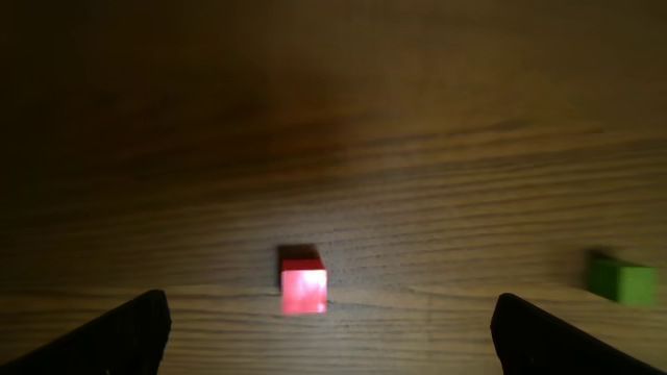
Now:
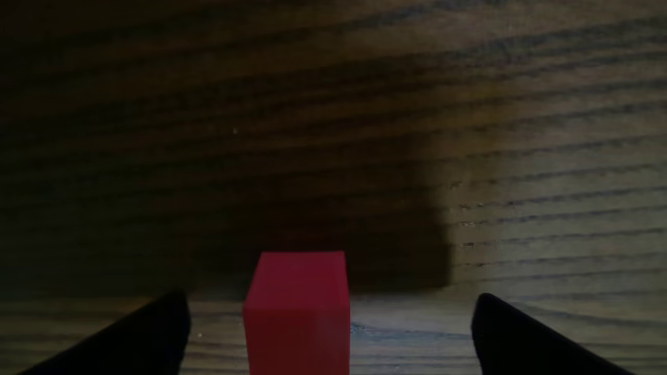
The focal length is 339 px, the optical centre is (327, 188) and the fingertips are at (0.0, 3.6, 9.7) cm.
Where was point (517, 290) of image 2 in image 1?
[402, 280]
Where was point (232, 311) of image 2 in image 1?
[265, 293]
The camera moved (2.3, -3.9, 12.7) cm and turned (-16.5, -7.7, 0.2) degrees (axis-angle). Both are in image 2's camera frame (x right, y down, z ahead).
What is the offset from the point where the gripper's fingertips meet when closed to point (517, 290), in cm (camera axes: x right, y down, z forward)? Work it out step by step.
In image 1: (402, 280)
Lens distortion: small
Corrected for the turn = (402, 280) rotated by (16.5, 7.7, -0.2) degrees = (448, 181)
Parallax in y = 181 - 290 = -109 px
Pixels from centre = 181 - 188 = -7 px
Depth = (focal length * move down - pixels from centre * move ahead) / parallax = (339 * (-3.9) - (-7) * 12.7) / (-109) = (-1322.1 - (-88.9)) / (-109) = -1233.2 / (-109) = 11.3 cm
Right of the camera = (x - centre x) * depth / focal length = (517 - 327) * 11.3 / 339 = 6.3 cm
Down from the camera = (y - centre y) * depth / focal length = (290 - 188) * 11.3 / 339 = 3.4 cm
From the fingertips = (right, down, depth) - fingertips = (6.3, 3.4, 11.3) - (0.0, 3.6, 9.7) = (6.3, -0.2, 1.6) cm
Between the fingers? no
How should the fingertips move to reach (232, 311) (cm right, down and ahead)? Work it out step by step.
In image 1: (265, 293)
Lens distortion: small
Corrected for the turn = (265, 293) rotated by (16.5, 7.7, -0.2) degrees = (313, 191)
Parallax in y = 191 - 311 = -120 px
Pixels from centre = 191 - 188 = 3 px
Depth = (focal length * move down - pixels from centre * move ahead) / parallax = (339 * (-3.9) - 3 * 12.7) / (-120) = (-1322.1 - 38.1) / (-120) = -1360.2 / (-120) = 11.3 cm
Right of the camera = (x - centre x) * depth / focal length = (232 - 327) * 11.3 / 339 = -3.2 cm
Down from the camera = (y - centre y) * depth / focal length = (311 - 188) * 11.3 / 339 = 4.1 cm
From the fingertips = (right, down, depth) - fingertips = (-3.2, 4.1, 11.3) - (0.0, 3.6, 9.7) = (-3.2, 0.5, 1.6) cm
Between the fingers? maybe
